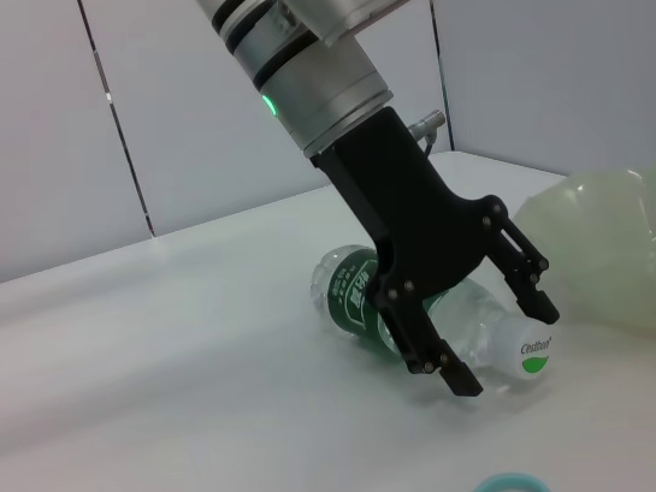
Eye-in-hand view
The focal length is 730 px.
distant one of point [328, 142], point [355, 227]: Point [355, 227]
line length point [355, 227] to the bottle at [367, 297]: 368 mm
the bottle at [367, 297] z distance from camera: 369 mm
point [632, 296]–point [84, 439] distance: 338 mm
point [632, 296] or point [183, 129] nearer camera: Point [632, 296]
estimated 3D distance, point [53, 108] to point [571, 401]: 623 mm
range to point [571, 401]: 391 mm
